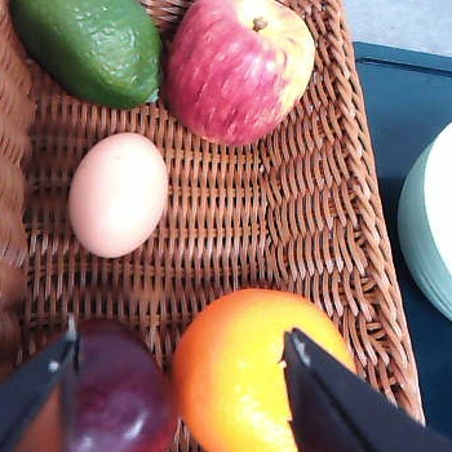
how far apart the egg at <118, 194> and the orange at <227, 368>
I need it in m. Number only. 0.087
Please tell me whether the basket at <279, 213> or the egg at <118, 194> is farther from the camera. basket
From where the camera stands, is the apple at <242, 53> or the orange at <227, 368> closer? orange
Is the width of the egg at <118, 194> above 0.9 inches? yes
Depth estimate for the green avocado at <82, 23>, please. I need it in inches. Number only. 10.5
